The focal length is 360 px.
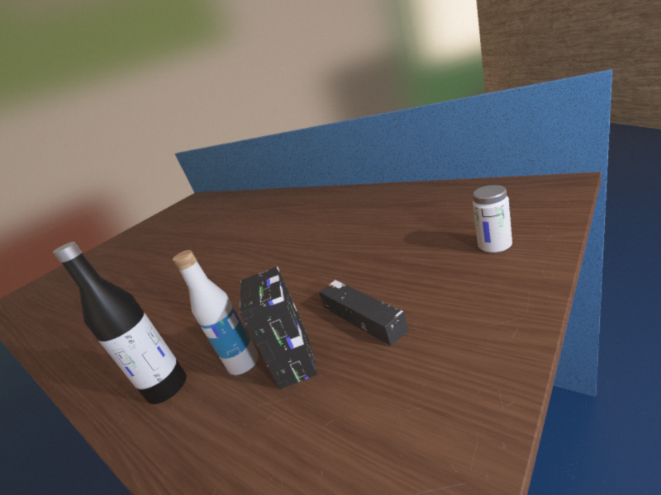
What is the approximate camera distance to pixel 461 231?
82.2 cm

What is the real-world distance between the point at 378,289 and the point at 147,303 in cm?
65.0

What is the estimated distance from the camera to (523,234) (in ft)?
2.425

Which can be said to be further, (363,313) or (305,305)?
(305,305)

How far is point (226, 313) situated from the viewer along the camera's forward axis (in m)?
0.591

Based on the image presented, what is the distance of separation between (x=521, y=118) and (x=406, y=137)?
1.045ft

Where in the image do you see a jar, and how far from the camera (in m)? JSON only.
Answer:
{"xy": [492, 219], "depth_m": 0.674}

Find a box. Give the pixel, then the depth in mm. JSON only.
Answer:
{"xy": [365, 312], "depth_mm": 609}

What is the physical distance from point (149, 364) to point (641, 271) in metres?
1.976

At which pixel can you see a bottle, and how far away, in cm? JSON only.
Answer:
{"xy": [216, 317], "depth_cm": 58.0}

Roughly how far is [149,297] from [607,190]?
103.10 inches

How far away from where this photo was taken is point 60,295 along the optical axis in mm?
1238

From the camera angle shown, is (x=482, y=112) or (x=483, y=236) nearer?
(x=483, y=236)

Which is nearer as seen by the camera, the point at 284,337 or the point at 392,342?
the point at 284,337

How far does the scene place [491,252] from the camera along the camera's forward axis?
0.711m

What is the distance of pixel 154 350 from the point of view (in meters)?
0.606

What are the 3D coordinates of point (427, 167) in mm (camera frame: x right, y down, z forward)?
(298, -247, 1118)

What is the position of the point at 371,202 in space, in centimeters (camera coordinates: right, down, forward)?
(12.6, -13.9, 112.5)

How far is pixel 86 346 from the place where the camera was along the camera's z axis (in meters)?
0.881

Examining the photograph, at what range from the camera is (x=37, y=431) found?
6.326 feet
